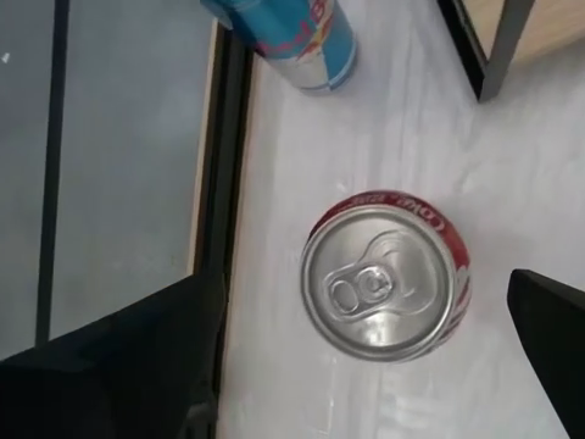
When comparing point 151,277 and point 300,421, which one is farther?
point 151,277

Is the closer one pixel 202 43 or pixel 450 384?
pixel 450 384

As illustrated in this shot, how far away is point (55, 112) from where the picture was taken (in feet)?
4.918

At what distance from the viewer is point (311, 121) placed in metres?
0.272

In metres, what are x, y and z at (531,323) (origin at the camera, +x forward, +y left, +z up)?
(0.089, -0.057, -0.025)

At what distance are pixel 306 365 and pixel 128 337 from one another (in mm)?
222

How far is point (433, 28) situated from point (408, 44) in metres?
0.017

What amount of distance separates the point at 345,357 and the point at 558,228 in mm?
155

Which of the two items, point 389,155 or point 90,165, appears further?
point 90,165

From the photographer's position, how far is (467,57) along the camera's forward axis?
0.758 ft

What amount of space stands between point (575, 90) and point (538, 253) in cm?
9.4

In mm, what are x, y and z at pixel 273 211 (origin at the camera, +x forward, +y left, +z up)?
(283, 13, 6)

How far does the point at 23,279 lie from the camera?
1.581 m

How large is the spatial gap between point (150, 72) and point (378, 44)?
1.254 m

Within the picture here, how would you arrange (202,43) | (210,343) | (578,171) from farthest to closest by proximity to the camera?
(202,43) → (578,171) → (210,343)

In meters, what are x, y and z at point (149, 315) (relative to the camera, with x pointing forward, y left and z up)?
(0.080, 0.028, -0.019)

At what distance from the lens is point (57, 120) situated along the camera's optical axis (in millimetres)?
1493

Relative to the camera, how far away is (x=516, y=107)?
8.79 inches

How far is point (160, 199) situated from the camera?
1319 millimetres

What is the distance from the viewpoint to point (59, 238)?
58.61 inches

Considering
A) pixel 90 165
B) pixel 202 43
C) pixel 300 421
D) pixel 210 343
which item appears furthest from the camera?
pixel 90 165

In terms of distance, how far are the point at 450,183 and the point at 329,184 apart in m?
0.078

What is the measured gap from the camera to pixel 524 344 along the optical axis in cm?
9.3
